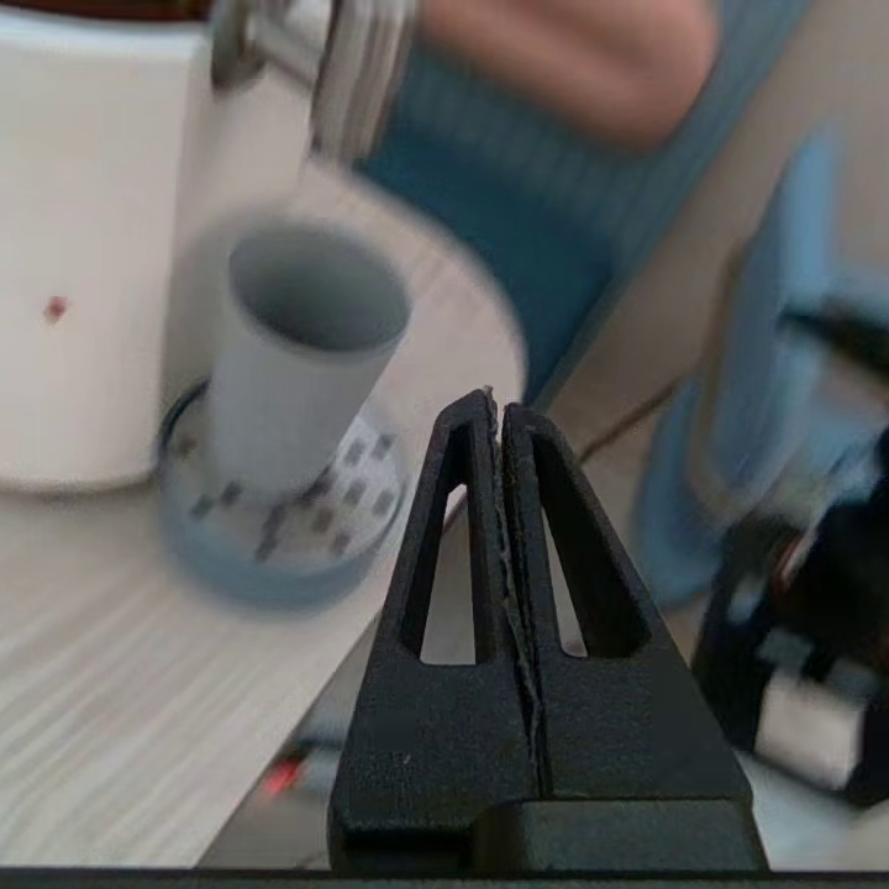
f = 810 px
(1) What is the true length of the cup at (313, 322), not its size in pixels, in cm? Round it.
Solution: 12 centimeters
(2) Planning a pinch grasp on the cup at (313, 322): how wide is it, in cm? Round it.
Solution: 7 centimeters
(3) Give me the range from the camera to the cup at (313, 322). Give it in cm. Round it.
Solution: 36 centimeters
